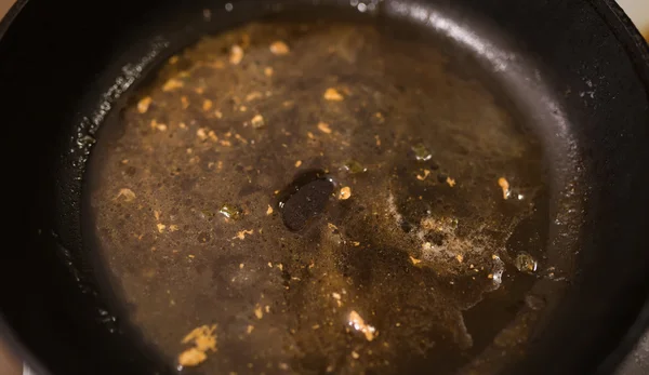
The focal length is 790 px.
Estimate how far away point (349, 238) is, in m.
0.338
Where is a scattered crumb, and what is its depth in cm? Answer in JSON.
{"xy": [199, 346], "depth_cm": 31.5}
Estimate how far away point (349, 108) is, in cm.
37.8
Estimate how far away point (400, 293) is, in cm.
32.6
